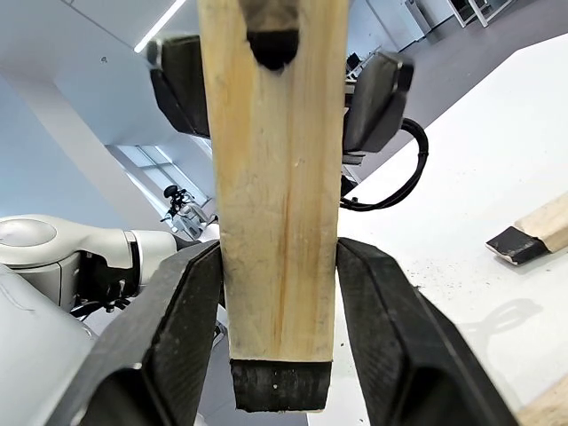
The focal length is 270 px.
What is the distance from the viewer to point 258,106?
0.079m

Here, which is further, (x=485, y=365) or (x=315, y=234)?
(x=485, y=365)

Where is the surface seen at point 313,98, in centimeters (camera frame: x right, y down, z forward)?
(0.9, -3.8, 7.9)

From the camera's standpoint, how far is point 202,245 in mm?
94

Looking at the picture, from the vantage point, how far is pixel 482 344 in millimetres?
217

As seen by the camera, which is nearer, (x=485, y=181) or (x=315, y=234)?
(x=315, y=234)

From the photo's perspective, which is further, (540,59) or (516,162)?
(540,59)

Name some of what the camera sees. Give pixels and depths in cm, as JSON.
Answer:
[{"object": "leg", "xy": [276, 196], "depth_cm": 8.8}]

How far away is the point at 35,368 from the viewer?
0.165m

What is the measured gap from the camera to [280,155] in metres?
0.084

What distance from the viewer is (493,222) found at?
0.987 ft

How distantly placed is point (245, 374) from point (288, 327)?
28 mm

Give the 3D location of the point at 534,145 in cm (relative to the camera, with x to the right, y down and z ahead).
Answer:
(32.2, -10.6, 34.1)

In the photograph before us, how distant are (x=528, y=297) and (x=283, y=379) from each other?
227 mm

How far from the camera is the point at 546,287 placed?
0.699ft

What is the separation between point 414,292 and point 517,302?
23.1cm

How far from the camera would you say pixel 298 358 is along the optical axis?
0.105 metres

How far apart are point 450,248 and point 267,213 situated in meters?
0.306
